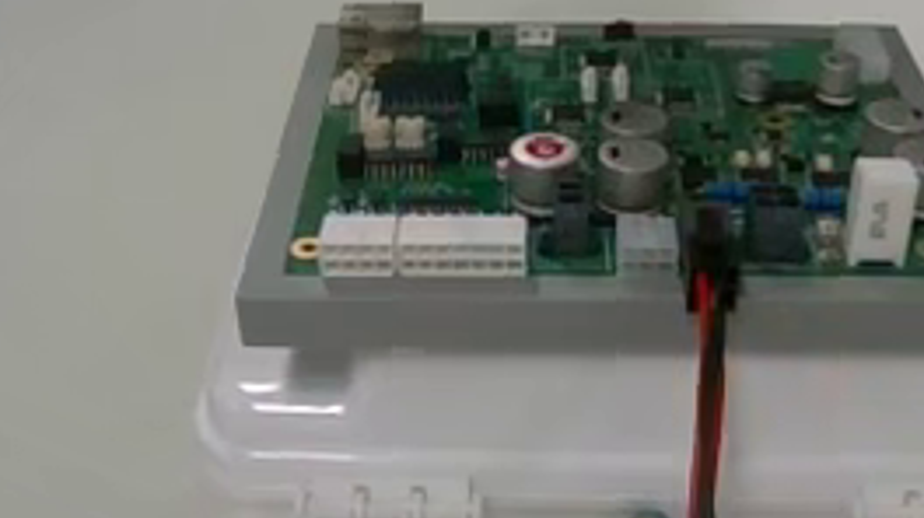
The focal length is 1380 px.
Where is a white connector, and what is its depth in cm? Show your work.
Location: (418, 243)
Opposite edges: (397, 246), (526, 246)
Span in the image = 526 − 397 = 129 px
True span ≈ 3.2 cm
Distance from the camera = focal length × true span ÷ span in the image = 1380 × 3.2 ÷ 129 = 34.2 cm
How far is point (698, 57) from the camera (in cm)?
44.0
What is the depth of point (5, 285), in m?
0.58
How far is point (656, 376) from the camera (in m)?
0.35
